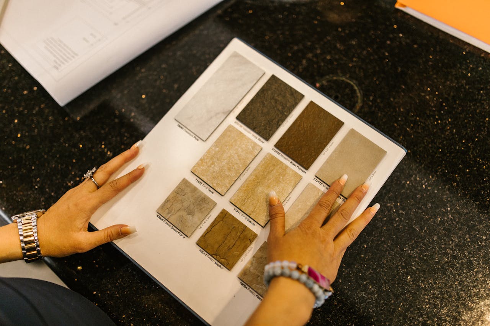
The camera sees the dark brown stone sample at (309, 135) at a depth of 45.9 cm.
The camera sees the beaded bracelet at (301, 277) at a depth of 37.6 cm.
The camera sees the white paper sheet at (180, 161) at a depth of 46.8 cm.
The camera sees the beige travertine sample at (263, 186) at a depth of 45.2 cm.
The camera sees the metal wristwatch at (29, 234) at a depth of 44.2 cm.
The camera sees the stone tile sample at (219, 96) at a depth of 48.2 cm.
